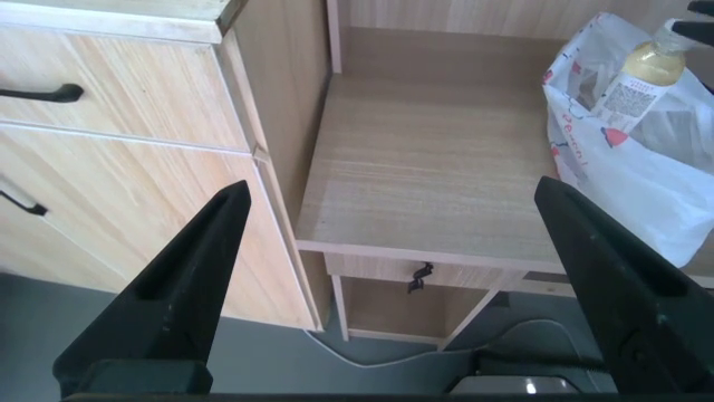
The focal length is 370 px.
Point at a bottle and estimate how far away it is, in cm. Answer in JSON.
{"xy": [653, 70], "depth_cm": 41.3}
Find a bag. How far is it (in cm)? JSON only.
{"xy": [638, 172], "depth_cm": 38.5}
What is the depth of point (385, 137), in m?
0.524
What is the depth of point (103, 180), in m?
0.463
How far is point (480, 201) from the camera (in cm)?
46.7
